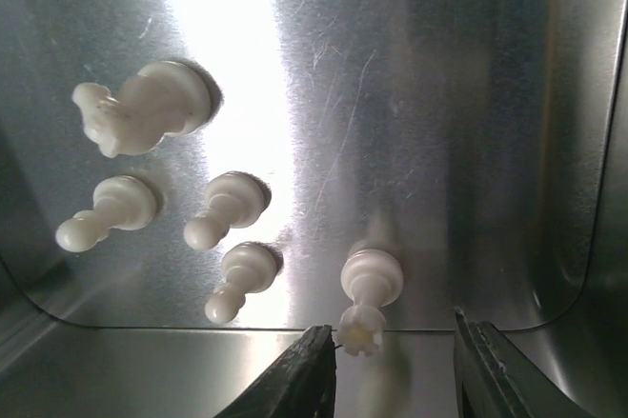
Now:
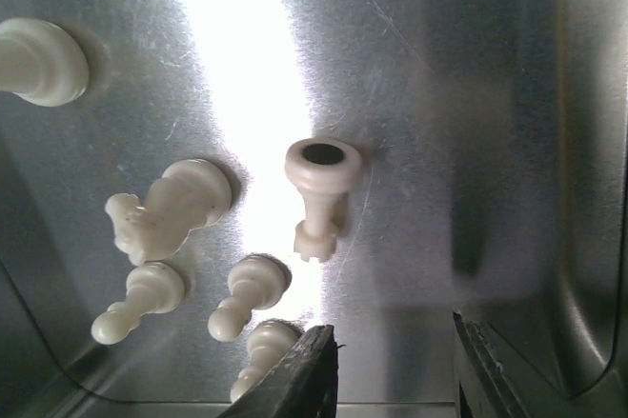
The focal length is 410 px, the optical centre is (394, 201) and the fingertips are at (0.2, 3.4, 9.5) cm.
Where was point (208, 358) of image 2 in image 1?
[180, 281]
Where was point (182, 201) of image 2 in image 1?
[158, 100]
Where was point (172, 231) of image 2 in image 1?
[146, 127]
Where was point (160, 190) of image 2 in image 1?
[134, 86]
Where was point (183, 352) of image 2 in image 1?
[153, 275]
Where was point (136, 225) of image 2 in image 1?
[108, 114]
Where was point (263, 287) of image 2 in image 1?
[242, 202]
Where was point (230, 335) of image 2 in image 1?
[206, 244]
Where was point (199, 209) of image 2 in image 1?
[176, 112]
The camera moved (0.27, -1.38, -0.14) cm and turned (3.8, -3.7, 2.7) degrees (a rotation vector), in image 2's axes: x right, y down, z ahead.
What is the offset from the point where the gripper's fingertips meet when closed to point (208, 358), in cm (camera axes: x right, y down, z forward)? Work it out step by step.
In image 1: (180, 281)
Lens distortion: small
Corrected for the turn = (180, 281) rotated by (-3.8, 3.7, -2.7) degrees = (214, 316)
Shift in y = 316 − 358 = -42 px
Pixels from centre = 316 − 201 = 115 px
Depth = (focal length × move down − pixels from centre × move ahead) / shift = (410 × (-1.38) − 115 × (-0.14)) / (-42) = (-565.8 − (-16.1)) / (-42) = -549.7 / (-42) = 13.1 cm
Right of the camera = (x − centre x) × depth / focal length = (208 − 394) × 13.1 / 410 = -5.9 cm
Down from the camera = (y − centre y) × depth / focal length = (358 − 201) × 13.1 / 410 = 5.0 cm
From the fingertips = (right, down, depth) − fingertips = (-5.9, 5.0, 13.1) − (0.2, 3.4, 9.5) = (-6.1, 1.6, 3.6) cm
Between the fingers? no
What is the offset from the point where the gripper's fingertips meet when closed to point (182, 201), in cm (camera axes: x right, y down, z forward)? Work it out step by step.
In image 1: (158, 100)
Lens distortion: small
Corrected for the turn = (158, 100) rotated by (-3.8, 3.7, -2.7) degrees = (191, 141)
Shift in y = 141 − 201 = -60 px
Pixels from centre = 141 − 201 = -60 px
Depth = (focal length × move down − pixels from centre × move ahead) / shift = (410 × (-1.38) − (-60) × (-0.14)) / (-60) = (-565.8 − 8.4) / (-60) = -574.2 / (-60) = 9.6 cm
Right of the camera = (x − centre x) × depth / focal length = (182 − 394) × 9.6 / 410 = -5.0 cm
Down from the camera = (y − centre y) × depth / focal length = (201 − 201) × 9.6 / 410 = 0.0 cm
From the fingertips = (right, down, depth) − fingertips = (-5.0, 0.0, 9.6) − (0.2, 3.4, 9.5) = (-5.2, -3.4, 0.1) cm
Between the fingers? no
